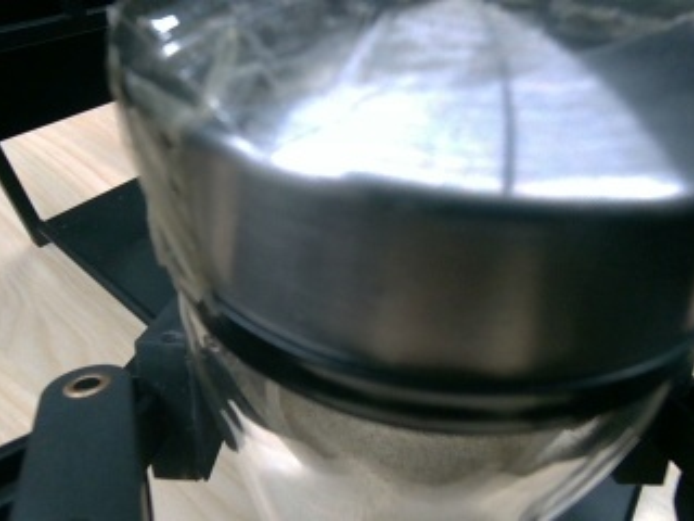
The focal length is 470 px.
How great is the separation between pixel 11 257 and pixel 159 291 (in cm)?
11.6

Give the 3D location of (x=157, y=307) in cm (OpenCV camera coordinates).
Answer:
(-11.2, 2.8, 27.9)

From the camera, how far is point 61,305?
288 mm

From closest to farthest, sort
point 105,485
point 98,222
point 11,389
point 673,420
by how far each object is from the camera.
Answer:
point 105,485, point 673,420, point 11,389, point 98,222

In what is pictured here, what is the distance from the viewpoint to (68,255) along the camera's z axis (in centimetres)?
30.8

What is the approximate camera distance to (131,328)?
0.913 ft

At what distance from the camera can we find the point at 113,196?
1.146 feet

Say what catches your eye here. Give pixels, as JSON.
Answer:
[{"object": "jar", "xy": [454, 218]}]

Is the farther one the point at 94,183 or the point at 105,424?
the point at 94,183

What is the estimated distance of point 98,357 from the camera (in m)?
0.262

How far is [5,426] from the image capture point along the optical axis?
231mm

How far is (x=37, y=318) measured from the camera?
0.280 metres

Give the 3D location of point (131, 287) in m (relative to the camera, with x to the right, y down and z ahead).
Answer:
(-0.132, 0.017, 0.289)

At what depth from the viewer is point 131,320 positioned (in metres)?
0.283

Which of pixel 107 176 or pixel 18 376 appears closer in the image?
pixel 18 376

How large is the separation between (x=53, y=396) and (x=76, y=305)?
258 mm
